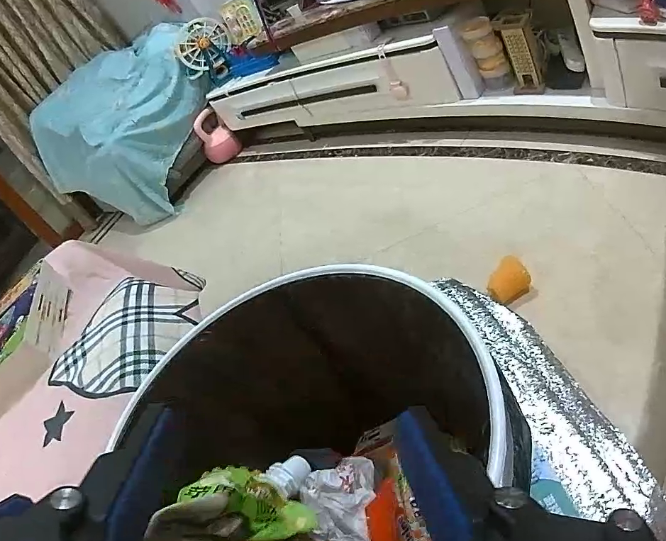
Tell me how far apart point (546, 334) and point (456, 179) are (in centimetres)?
52.2

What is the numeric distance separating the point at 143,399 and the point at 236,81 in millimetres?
1681

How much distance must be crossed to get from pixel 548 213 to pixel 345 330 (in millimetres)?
773

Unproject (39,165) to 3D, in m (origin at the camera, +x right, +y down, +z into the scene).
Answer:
(-1.691, -0.653, 2.086)

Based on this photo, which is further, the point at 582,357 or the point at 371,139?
the point at 371,139

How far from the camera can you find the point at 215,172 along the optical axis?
1916mm

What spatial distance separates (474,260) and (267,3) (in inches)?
44.42

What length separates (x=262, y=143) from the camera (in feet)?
6.067

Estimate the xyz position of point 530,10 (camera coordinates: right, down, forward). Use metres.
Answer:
(0.522, -0.665, 0.889)

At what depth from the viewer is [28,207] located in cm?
224.3

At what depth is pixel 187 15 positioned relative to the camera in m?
1.752

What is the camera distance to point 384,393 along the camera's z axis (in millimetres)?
274

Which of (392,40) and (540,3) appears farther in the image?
(392,40)

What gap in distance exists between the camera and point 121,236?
6.492ft

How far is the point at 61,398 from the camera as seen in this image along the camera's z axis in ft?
1.055

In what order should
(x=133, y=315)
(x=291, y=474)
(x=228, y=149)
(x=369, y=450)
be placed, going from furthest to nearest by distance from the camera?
(x=228, y=149) → (x=133, y=315) → (x=369, y=450) → (x=291, y=474)

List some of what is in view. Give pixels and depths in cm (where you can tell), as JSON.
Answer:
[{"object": "silver foil mat", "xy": [578, 450], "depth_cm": 35.6}, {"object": "juice pouch", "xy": [244, 510]}, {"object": "orange snack wrapper", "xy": [390, 534], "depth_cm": 17.6}]

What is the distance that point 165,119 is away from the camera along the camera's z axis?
1.697 metres
